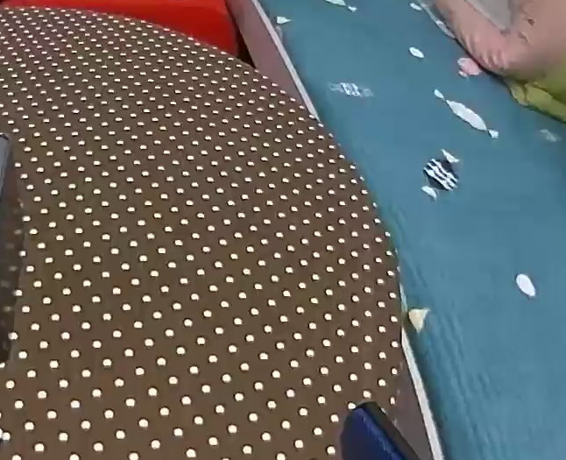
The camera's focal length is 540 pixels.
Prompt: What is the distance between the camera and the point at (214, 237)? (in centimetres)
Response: 31.8 cm

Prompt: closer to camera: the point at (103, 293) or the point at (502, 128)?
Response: the point at (103, 293)

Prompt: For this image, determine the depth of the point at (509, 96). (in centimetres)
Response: 128.9 cm

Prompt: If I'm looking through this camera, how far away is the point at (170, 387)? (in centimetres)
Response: 24.5 cm

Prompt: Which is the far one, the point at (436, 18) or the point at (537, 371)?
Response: the point at (436, 18)

